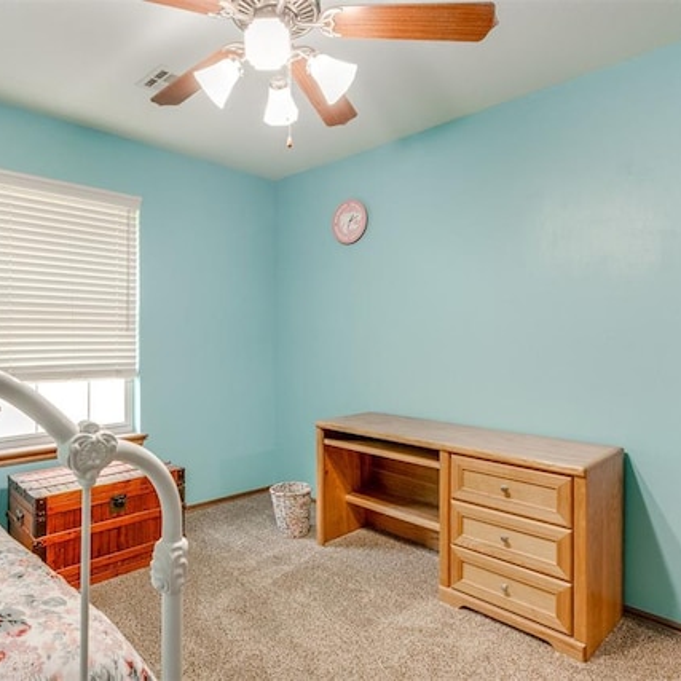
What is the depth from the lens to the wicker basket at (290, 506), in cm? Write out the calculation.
Edges: (292, 481), (292, 538)
Real span parallel to the image plane ≈ 34.0 cm
Span in the image = 538 − 481 = 57 px
Focal length ≈ 490 px
Distance from the camera = focal length × real span / span in the image = 490 × 34.0 / 57 = 292.3 cm
